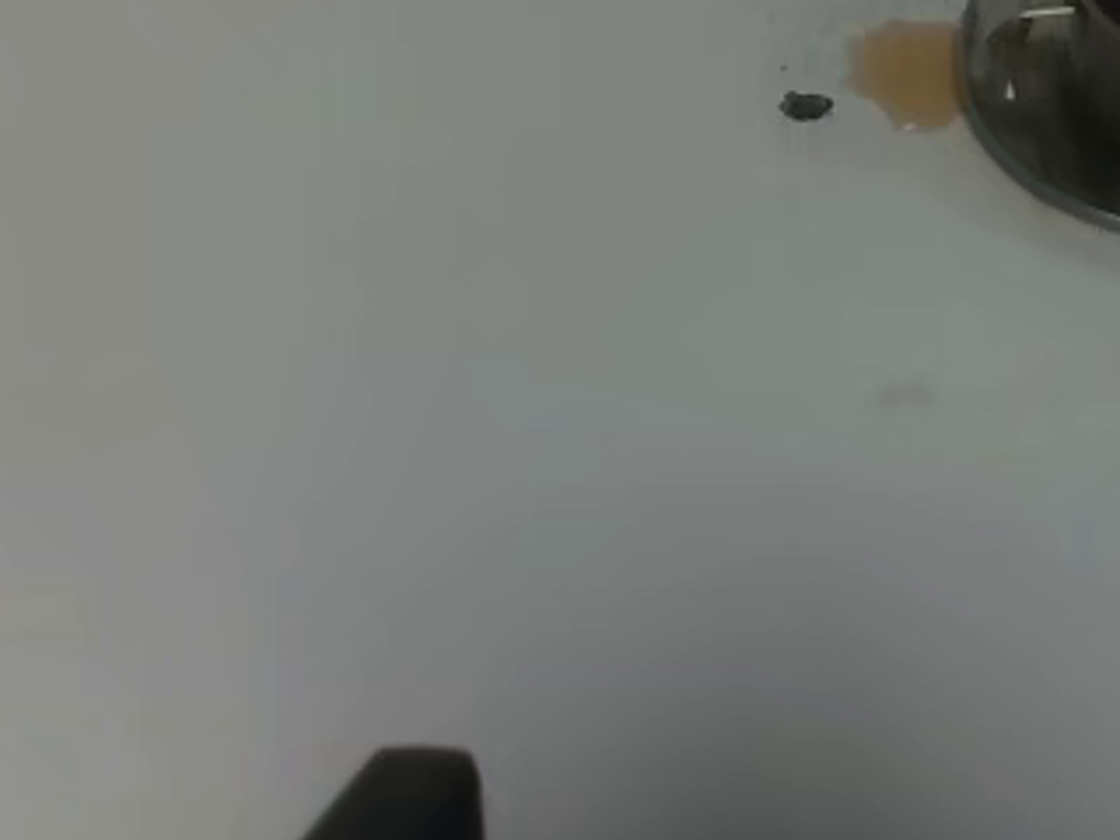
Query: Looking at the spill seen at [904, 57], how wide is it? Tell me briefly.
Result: About 2cm across.
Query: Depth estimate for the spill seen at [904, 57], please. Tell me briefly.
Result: About 46cm from the camera.
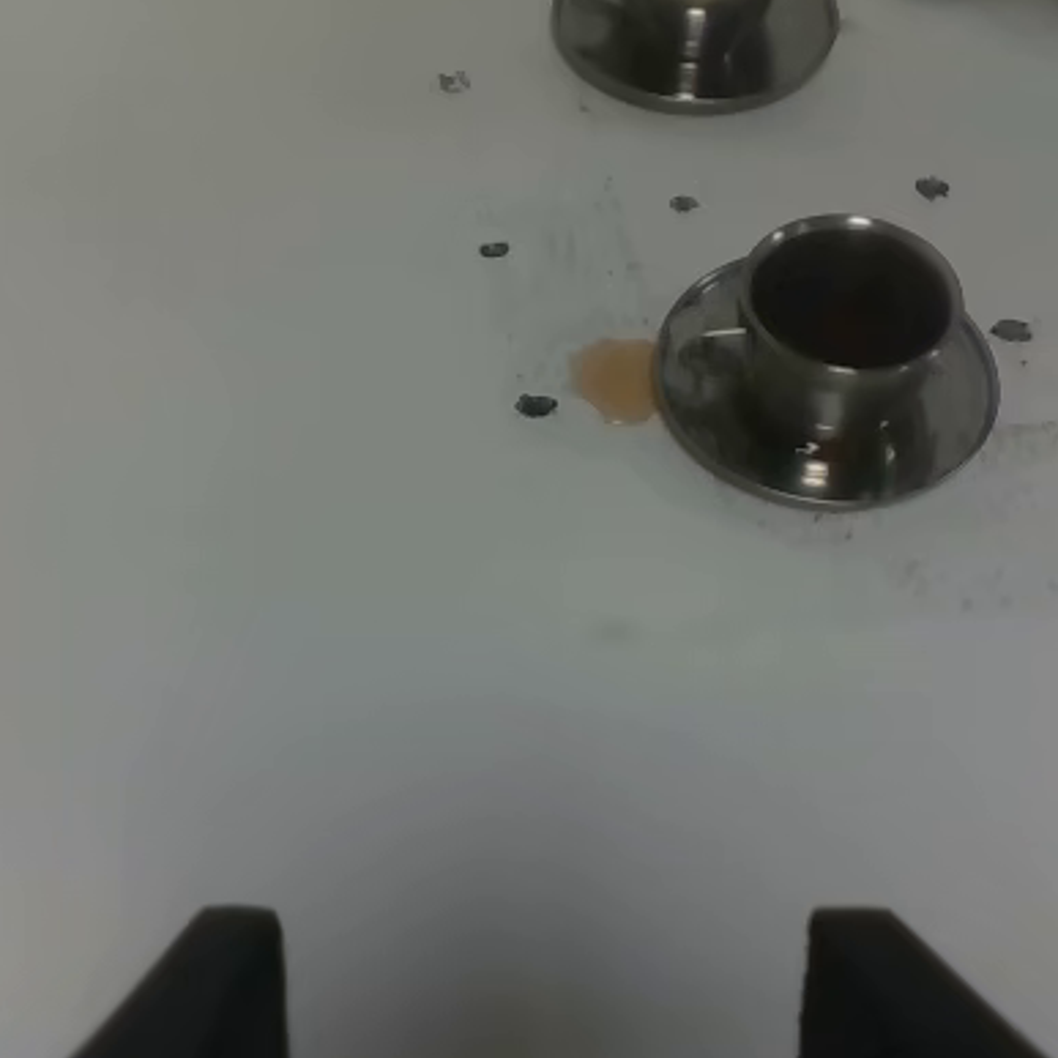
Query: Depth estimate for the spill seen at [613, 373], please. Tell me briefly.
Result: About 46cm from the camera.
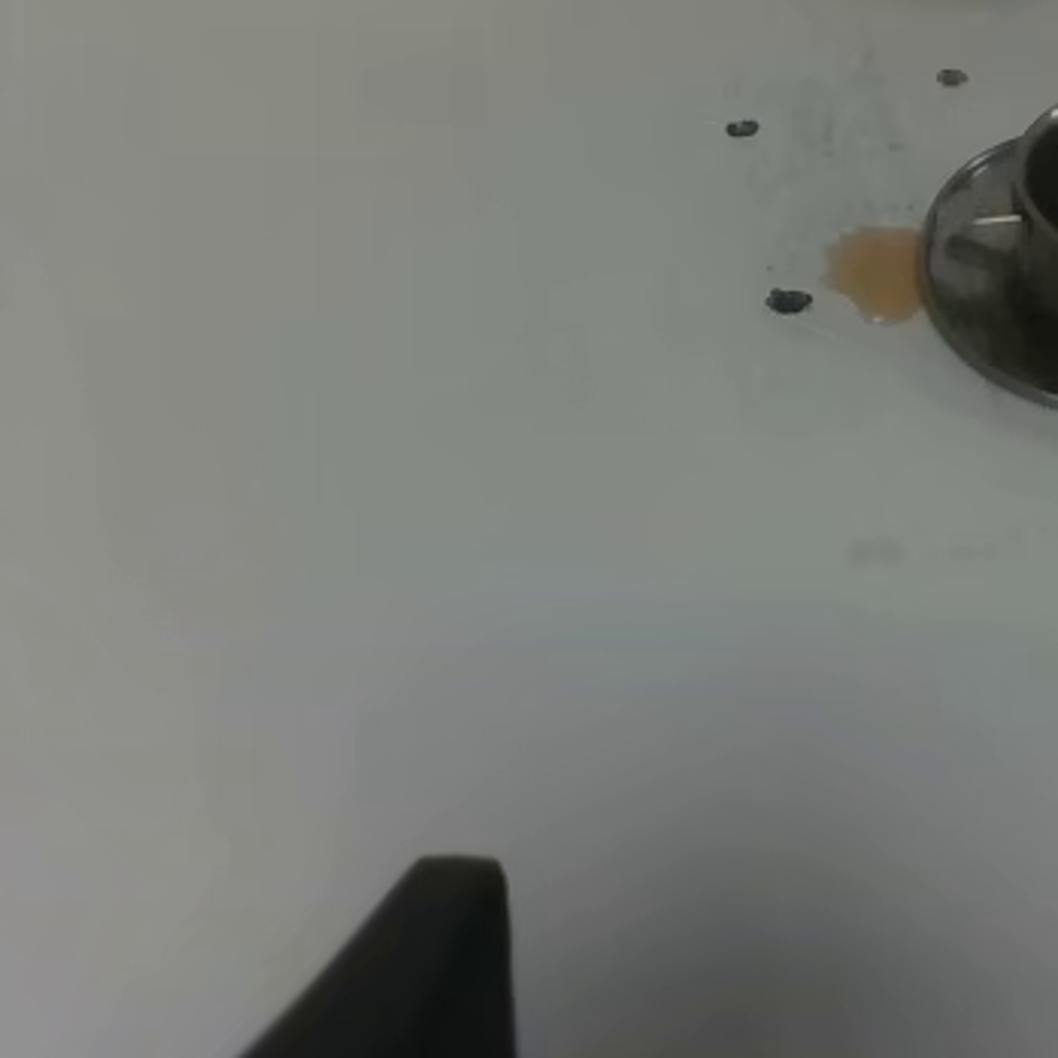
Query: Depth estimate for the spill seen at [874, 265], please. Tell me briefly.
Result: About 46cm from the camera.
